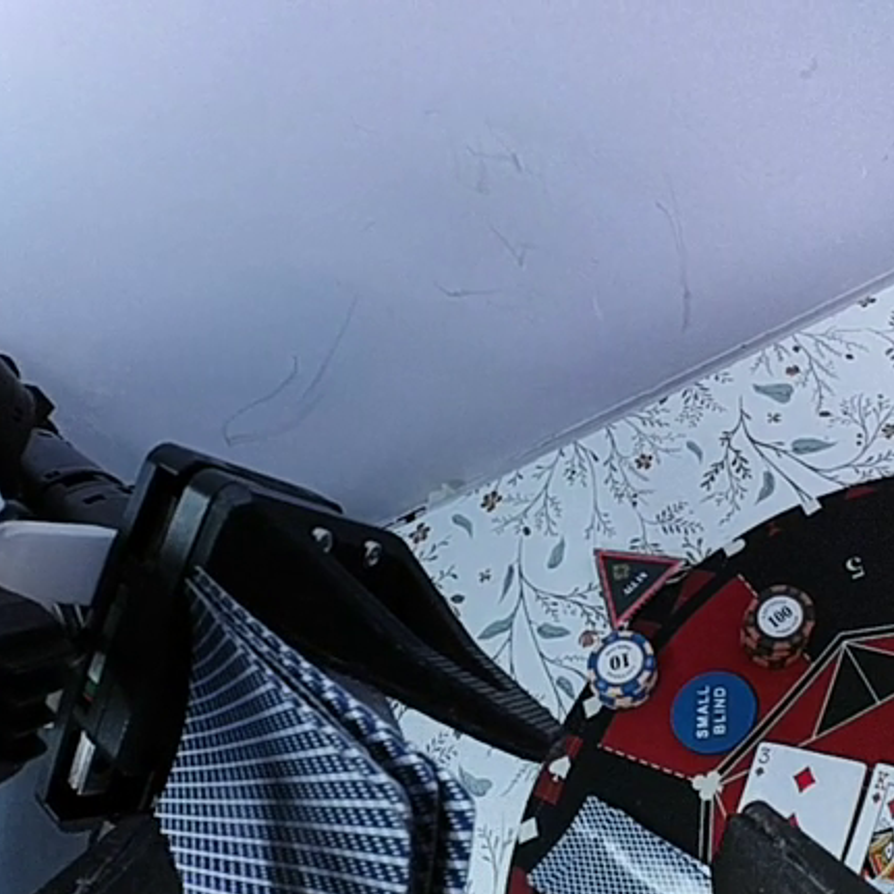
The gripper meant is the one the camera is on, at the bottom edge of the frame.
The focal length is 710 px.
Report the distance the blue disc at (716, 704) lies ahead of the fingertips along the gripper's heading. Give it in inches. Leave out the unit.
8.4
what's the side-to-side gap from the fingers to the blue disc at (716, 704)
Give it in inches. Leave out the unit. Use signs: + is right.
+6.1
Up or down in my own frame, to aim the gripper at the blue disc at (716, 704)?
down
